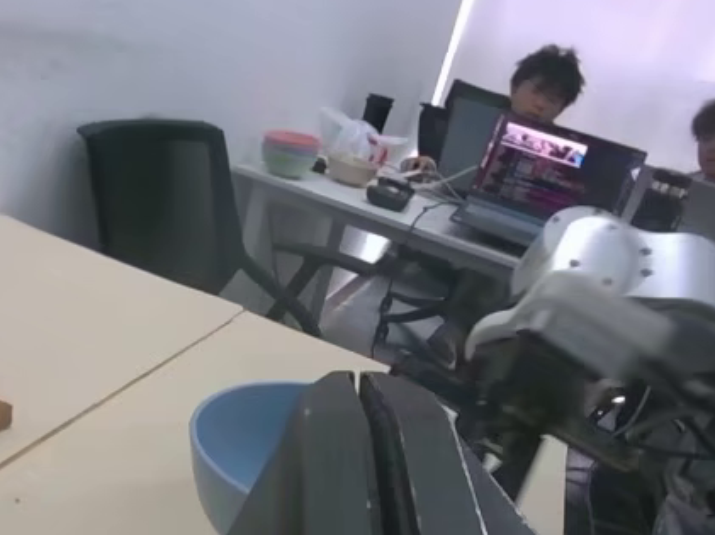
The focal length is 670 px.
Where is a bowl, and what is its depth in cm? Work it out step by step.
Location: (352, 172)
Edge pixels: (328, 163), (374, 178)
Size in the image = sqrt((374 - 328)**2 + (178 - 163)**2) = 48 px
Physical size ~ 10.4 cm
Distance from the camera = focal length * physical size / size in the image = 670 * 10.4 / 48 = 145.2 cm
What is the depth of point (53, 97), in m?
0.88
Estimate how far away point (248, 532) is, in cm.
6.8
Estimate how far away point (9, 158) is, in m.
0.86
